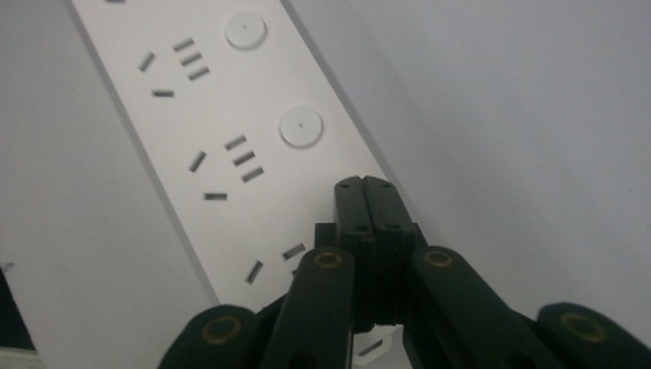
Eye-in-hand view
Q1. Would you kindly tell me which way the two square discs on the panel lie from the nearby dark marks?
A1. The discs are actually round, and they lie to the right of the dark marks.

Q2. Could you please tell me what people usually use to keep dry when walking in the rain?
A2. An umbrella or raincoat

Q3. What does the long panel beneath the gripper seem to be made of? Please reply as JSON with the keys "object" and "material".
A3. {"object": "long panel", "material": "plastic, by the look of it"}

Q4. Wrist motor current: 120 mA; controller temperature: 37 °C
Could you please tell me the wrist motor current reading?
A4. The wrist motor current is 120 mA.

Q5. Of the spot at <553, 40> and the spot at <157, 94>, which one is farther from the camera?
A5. spot at <553, 40>

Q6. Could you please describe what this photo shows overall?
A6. A dark robot gripper reaches in from the bottom of the view over a long white panel lying on a pale surface. The panel has repeated groups of short dark slots or marks, with round white discs beside some of them. The image is dim and slightly blurry.

